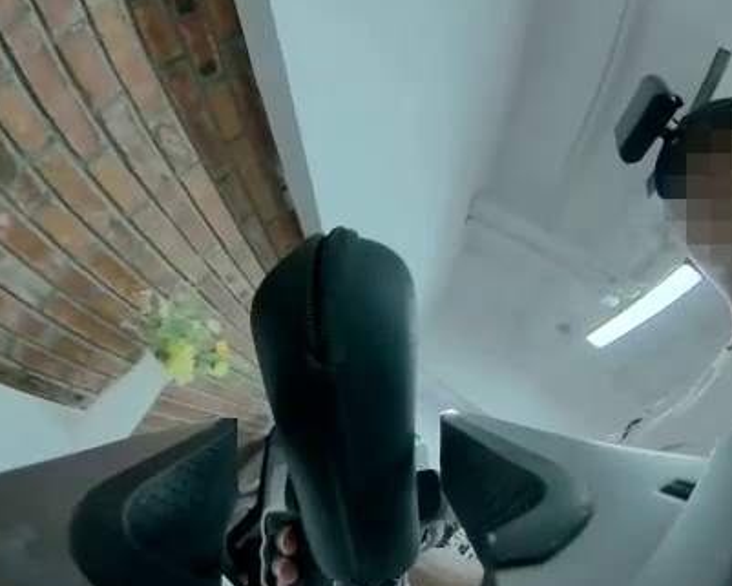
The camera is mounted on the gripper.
How far into the scene is the case, counting from the camera (centimetres)? Leave out the unit.
Answer:
8.3
In this picture, how far from the camera is the spot at (440,95) (centimetres)? Leave out the unit.
Answer:
72.9
